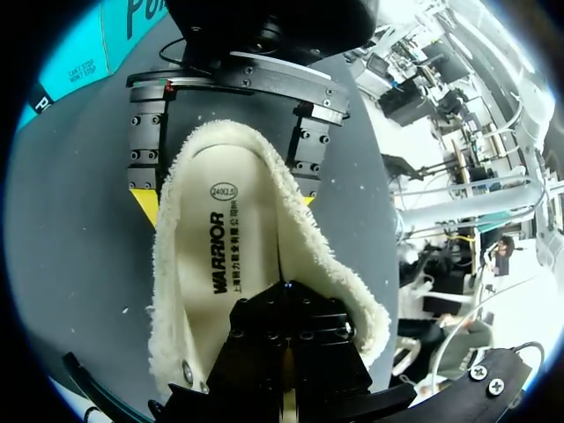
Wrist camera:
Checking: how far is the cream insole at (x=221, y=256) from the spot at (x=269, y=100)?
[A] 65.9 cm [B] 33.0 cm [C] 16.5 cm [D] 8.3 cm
C
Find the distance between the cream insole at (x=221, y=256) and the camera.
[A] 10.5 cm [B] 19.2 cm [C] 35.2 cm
A
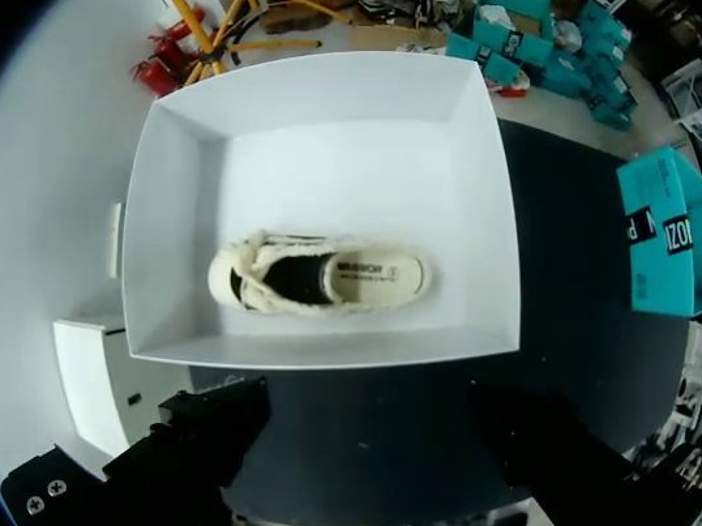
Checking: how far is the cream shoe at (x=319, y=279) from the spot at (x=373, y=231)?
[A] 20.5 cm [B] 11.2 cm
B
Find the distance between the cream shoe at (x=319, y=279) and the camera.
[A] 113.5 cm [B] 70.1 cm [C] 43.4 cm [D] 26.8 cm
D
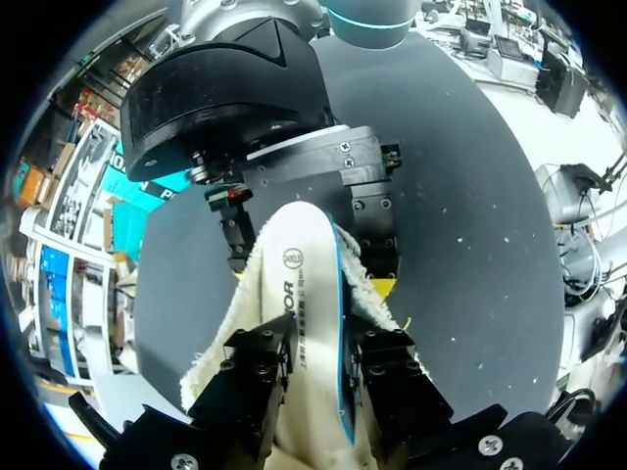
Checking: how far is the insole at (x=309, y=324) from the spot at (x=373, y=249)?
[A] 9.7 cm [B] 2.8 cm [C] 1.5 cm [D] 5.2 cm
D
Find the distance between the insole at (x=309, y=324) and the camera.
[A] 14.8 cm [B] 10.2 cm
B
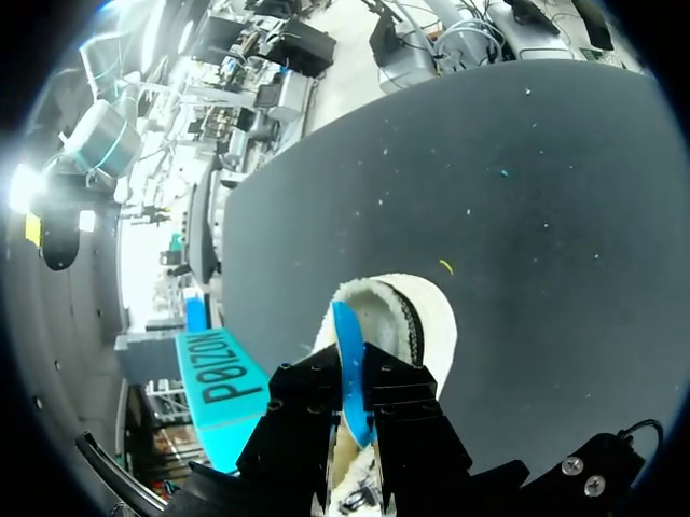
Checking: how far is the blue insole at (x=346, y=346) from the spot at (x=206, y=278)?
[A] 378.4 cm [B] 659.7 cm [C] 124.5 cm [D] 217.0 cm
C
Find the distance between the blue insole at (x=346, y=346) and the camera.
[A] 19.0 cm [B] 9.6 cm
B
